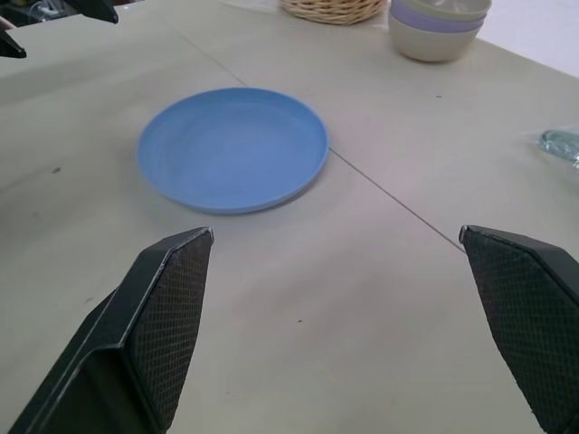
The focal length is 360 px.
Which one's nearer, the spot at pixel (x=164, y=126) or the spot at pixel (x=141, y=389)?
spot at pixel (x=141, y=389)

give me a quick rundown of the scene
A pale, slightly marked tabletop with a seam running across it holds a blue plate left of center. A wicker basket and a stack of bowls sit at the back, partly cut off, and a shiny bluish item in clear plastic is at the right edge. Two dark textured gripper fingers are open in the foreground, with more dark shapes at the top left.

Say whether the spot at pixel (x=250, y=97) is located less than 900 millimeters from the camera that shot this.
yep

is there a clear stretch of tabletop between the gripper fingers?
Yes, the surface between the fingers is empty apart from a few small marks.

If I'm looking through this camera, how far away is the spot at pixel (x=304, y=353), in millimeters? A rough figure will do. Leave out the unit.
253

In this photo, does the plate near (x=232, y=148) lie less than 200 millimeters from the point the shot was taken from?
nope

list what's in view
blue plate, stacked bowls, wicker basket, clear plastic-looking item, gripper fingers, pale tabletop

